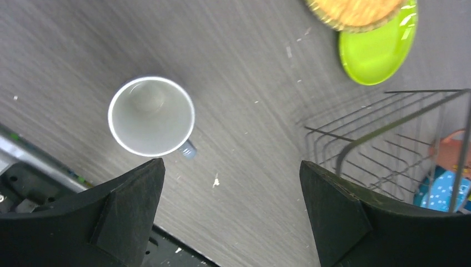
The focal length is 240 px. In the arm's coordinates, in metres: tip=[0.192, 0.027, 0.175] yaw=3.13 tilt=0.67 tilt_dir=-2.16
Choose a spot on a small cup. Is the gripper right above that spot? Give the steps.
Small cup: pixel (151, 116)
Where the gripper would land: (178, 109)
Error right in the image ~ -0.033 m
Error up in the image ~ -0.003 m
Image right, in the arm's axes = (cos(yaw), sin(yaw)) = (cos(3.13), sin(3.13)) = (-1.000, 0.012)
Image up, in the arm's axes = (-sin(yaw), cos(yaw)) = (-0.012, -1.000)
Move = error right * image right + error up * image up = -0.033 * (-1.000, 0.012) + (-0.003) * (-0.012, -1.000) = (0.033, 0.003) m
Target = tip + move = (0.192, 0.027) + (0.033, 0.003) = (0.225, 0.030) m
Distance to move = sqrt(0.033**2 + 0.003**2) = 0.033 m
Lined up (within 0.02 m)? 0.033 >= 0.02, so no
